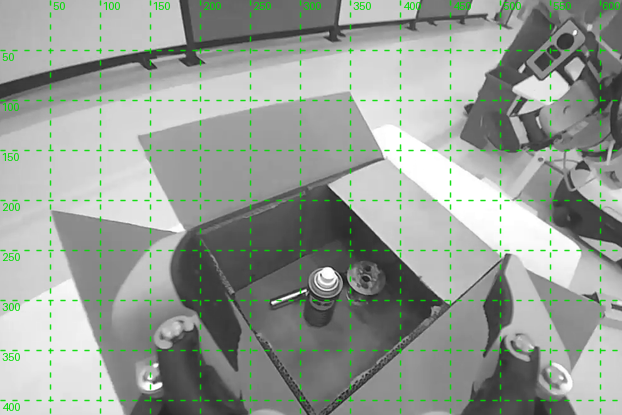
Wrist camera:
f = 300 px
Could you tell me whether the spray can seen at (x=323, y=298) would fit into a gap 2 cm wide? nope
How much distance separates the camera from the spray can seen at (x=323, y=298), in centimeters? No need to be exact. 38 cm
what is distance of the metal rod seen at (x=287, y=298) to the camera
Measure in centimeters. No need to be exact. 46 cm
